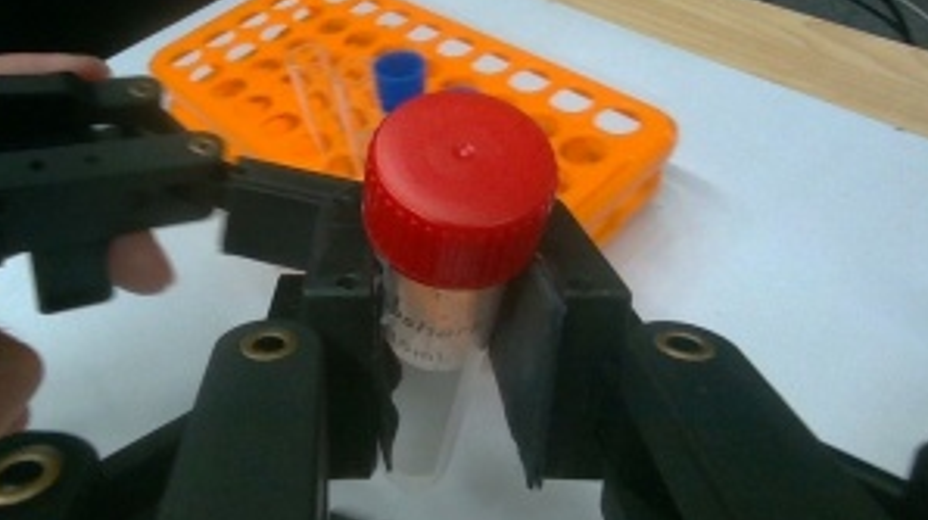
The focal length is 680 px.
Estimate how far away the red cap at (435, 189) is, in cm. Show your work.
Physical size ≈ 2.2 cm
Edges: (365, 189), (555, 189)
Size in pixels = 555 − 365 = 190 px
Depth = focal length × physical size ÷ size in pixels = 680 × 2.2 ÷ 190 = 7.9 cm
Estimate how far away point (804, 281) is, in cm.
26.0
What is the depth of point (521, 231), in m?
0.075
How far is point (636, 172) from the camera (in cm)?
25.5
